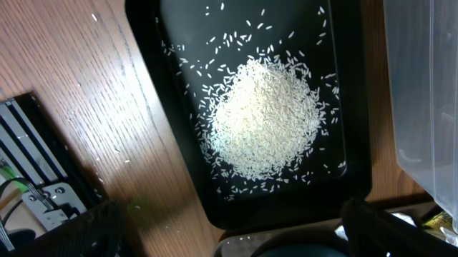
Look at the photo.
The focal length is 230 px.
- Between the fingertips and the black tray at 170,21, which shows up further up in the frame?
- the black tray at 170,21
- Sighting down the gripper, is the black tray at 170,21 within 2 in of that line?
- no
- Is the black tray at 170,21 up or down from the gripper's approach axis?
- up
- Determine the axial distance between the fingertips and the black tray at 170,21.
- 17.8 cm
